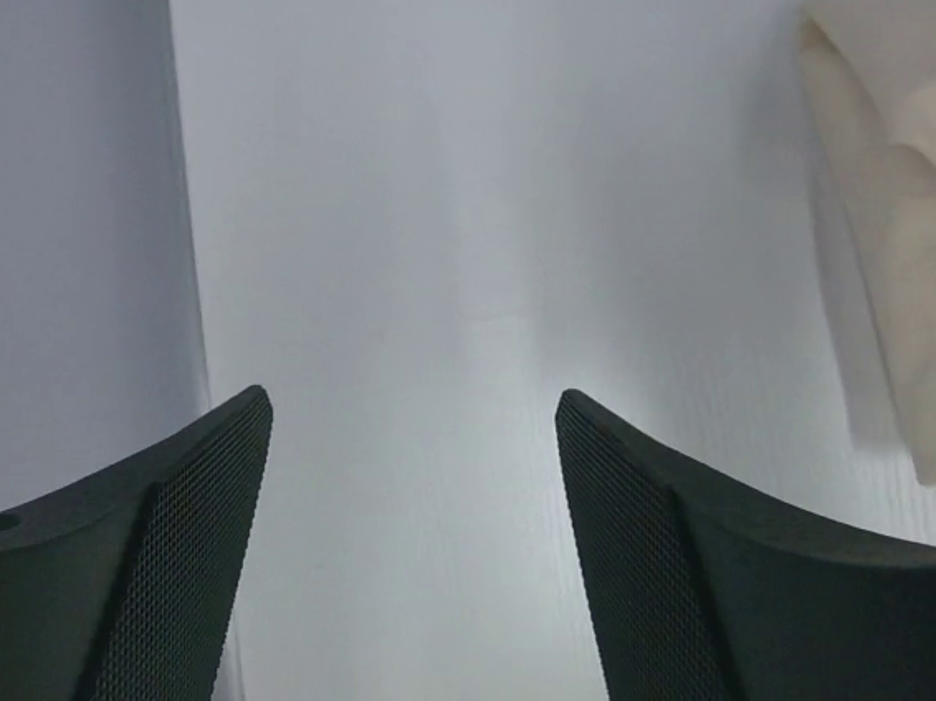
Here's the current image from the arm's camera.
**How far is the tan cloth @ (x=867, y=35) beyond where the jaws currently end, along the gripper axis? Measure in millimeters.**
234

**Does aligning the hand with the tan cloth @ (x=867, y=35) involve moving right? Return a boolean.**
true

